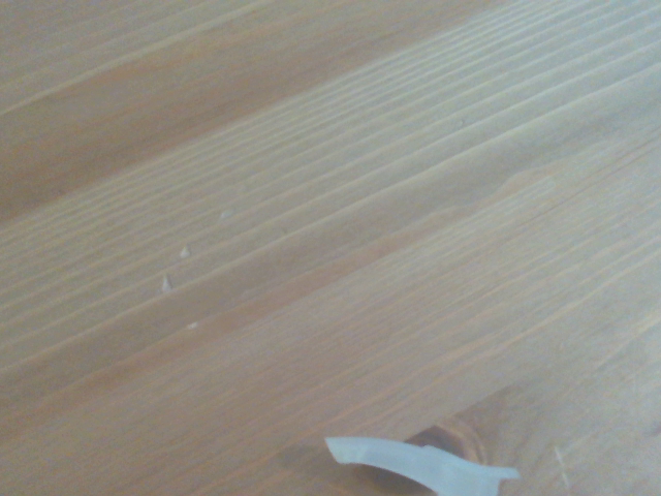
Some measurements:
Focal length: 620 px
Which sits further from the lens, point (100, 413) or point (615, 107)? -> Point (615, 107) is the more distant one.
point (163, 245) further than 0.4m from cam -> no
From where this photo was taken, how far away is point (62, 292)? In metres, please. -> It's roughly 0.176m from the lens.
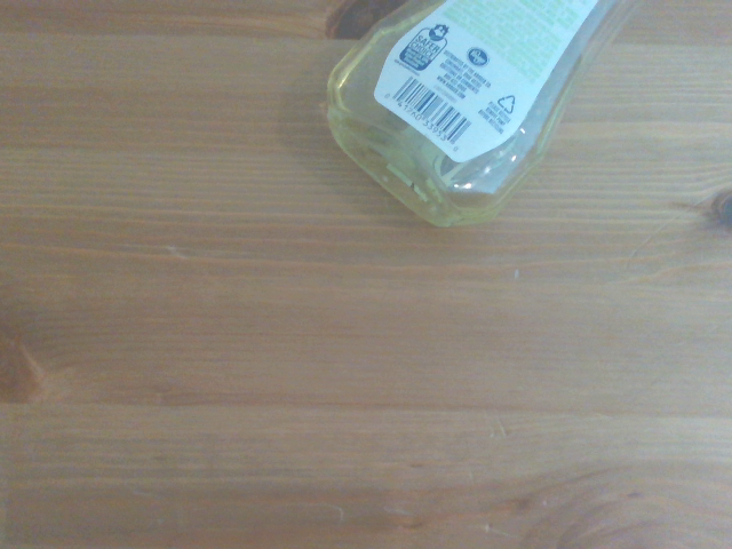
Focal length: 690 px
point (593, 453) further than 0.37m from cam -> no
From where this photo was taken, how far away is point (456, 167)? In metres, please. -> It's roughly 0.227m from the lens.
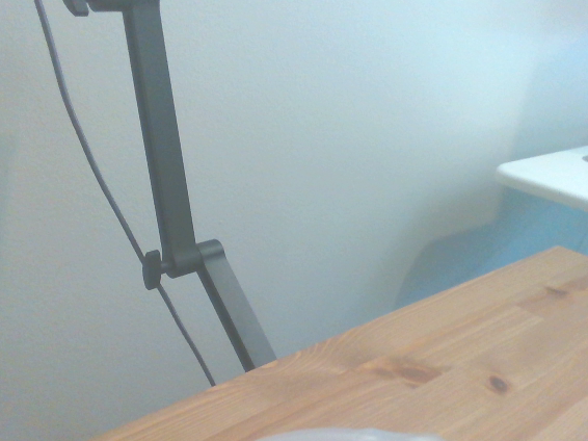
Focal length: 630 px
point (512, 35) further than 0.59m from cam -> yes
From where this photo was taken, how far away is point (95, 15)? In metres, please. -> It's roughly 0.609m from the lens.
